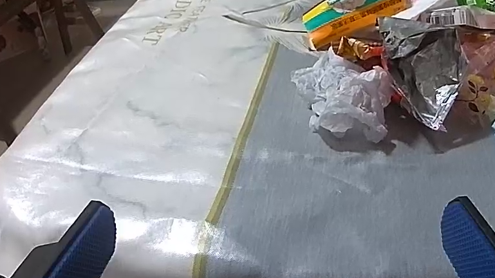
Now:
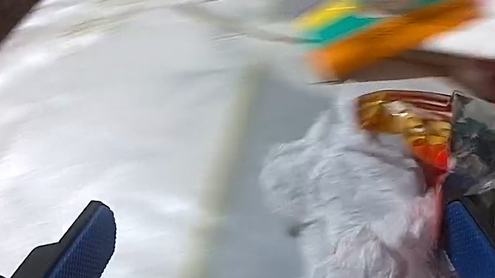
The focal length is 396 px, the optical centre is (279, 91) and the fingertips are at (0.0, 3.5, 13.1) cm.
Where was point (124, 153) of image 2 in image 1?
[201, 84]
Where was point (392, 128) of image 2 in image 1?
[352, 51]
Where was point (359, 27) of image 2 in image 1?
[331, 18]
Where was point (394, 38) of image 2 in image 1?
[353, 24]
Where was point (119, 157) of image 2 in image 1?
[197, 86]
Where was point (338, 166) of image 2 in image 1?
[331, 74]
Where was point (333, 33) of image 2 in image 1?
[316, 23]
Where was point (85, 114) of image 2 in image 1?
[171, 71]
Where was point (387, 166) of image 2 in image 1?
[354, 70]
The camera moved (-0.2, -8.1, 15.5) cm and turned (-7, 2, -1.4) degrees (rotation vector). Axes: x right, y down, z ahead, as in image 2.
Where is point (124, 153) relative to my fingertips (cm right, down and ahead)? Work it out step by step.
Match in image 1: (201, 84)
Lens distortion: noticeable, but triangulation still works here
Without the rotation = (201, 84) rotated by (7, -2, 1.4) degrees = (186, 33)
Disparity in y = 33 - 153 = -120 px
Pixels from centre = 33 - 91 = -58 px
Depth = (focal length · move down - pixels from centre · move ahead) / disparity = (396 · (-8.1) - (-58) · 15.5) / (-120) = (-3207.6 - (-899)) / (-120) = -2308.6 / (-120) = 19.2 cm
Right of the camera ≈ -8.0 cm
Down from the camera ≈ 3.2 cm
From the fingertips = (right, down, depth) - fingertips = (-8.0, 3.2, 19.2) - (0.0, 3.5, 13.1) = (-8.0, -0.3, 6.1) cm
Would closing now pinch that exact spot? no
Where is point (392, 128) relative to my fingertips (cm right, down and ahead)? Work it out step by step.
Match in image 1: (352, 51)
Lens distortion: small
Without the rotation = (352, 51) rotated by (7, -2, 1.4) degrees = (341, 3)
Disparity in y = 3 - 128 = -125 px
Pixels from centre = 3 - 91 = -88 px
Depth = (focal length · move down - pixels from centre · move ahead) / disparity = (396 · (-8.1) - (-88) · 15.5) / (-125) = (-3207.6 - (-1364)) / (-125) = -1843.6 / (-125) = 14.7 cm
Right of the camera ≈ 4.4 cm
Down from the camera ≈ 1.4 cm
From the fingertips = (right, down, depth) - fingertips = (4.4, 1.4, 14.7) - (0.0, 3.5, 13.1) = (4.4, -2.1, 1.6) cm
Would closing now pinch that exact spot? no
